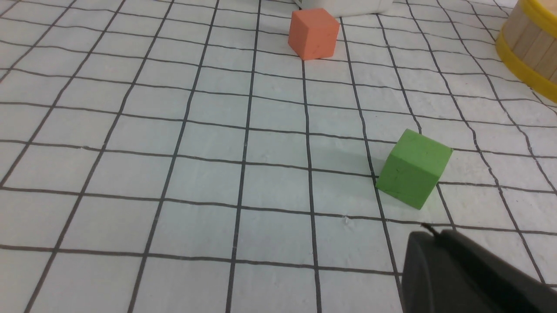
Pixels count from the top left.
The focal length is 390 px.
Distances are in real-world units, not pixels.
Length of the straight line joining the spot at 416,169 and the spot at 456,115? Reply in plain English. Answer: Close to 0.137 m.
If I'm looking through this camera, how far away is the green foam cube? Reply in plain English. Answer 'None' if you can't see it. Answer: 0.256 m, roughly.
